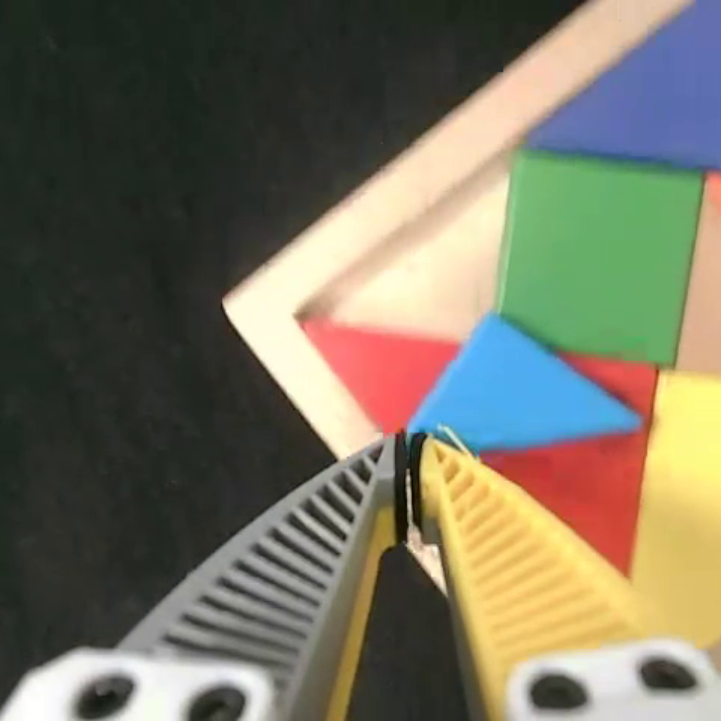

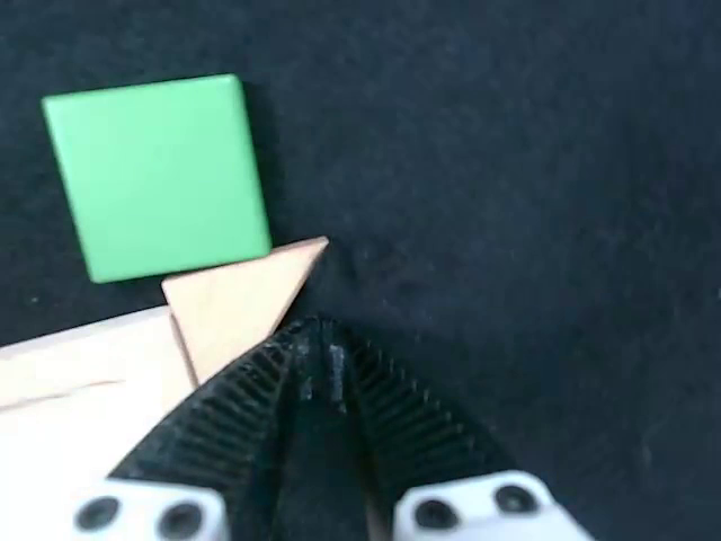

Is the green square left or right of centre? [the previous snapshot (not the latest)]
right
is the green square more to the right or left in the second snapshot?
left
